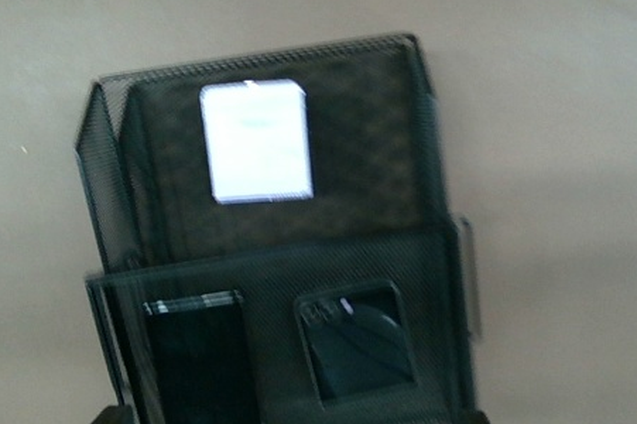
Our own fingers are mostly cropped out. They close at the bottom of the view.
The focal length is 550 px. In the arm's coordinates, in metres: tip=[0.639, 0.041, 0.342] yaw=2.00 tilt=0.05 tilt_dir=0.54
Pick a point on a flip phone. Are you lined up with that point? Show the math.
Flip phone: at (356, 341)
Going straight down, the gripper lands at: (319, 226)
Gap right in the picture ~ 0.028 m
Gap up in the picture ~ -0.066 m
Picture right, in the arm's axes = (cos(yaw), sin(yaw)) = (cos(2.00), sin(2.00)) = (-0.416, 0.909)
Picture up, in the arm's axes = (-sin(yaw), cos(yaw)) = (-0.909, -0.416)
Move = gap right * picture right + gap up * picture up = 0.028 * (-0.416, 0.909) + (-0.066) * (-0.909, -0.416) = (0.048, 0.053) m
Target = tip + move = (0.639, 0.041) + (0.048, 0.053) = (0.687, 0.094) m
Distance to move = sqrt(0.048**2 + 0.053**2) = 0.072 m
Lined up (within 0.02 m)? 0.072 >= 0.02, so no
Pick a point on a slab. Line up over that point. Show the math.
Slab: at (206, 392)
Going straight down, the gripper lands at: (319, 226)
Gap right in the picture ~ -0.083 m
Gap up in the picture ~ -0.104 m
Picture right, in the arm's axes = (cos(yaw), sin(yaw)) = (cos(2.00), sin(2.00)) = (-0.416, 0.909)
Picture up, in the arm's axes = (-sin(yaw), cos(yaw)) = (-0.909, -0.416)
Move = gap right * picture right + gap up * picture up = -0.083 * (-0.416, 0.909) + (-0.104) * (-0.909, -0.416) = (0.129, -0.032) m
Target = tip + move = (0.639, 0.041) + (0.129, -0.032) = (0.768, 0.009) m
Distance to move = sqrt(0.129**2 + (-0.032)**2) = 0.133 m
Lined up before moving (within 0.02 m)? 0.133 >= 0.02, so no
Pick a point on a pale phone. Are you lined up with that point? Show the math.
Pale phone: at (256, 140)
Going straight down, the gripper lands at: (319, 226)
Gap right in the picture ~ -0.044 m
Gap up in the picture ~ 0.079 m
Picture right, in the arm's axes = (cos(yaw), sin(yaw)) = (cos(2.00), sin(2.00)) = (-0.416, 0.909)
Picture up, in the arm's axes = (-sin(yaw), cos(yaw)) = (-0.909, -0.416)
Move = gap right * picture right + gap up * picture up = -0.044 * (-0.416, 0.909) + 0.079 * (-0.909, -0.416) = (-0.054, -0.073) m
Target = tip + move = (0.639, 0.041) + (-0.054, -0.073) = (0.585, -0.032) m
Distance to move = sqrt((-0.054)**2 + (-0.073)**2) = 0.091 m
Lined up (within 0.02 m)? 0.091 >= 0.02, so no
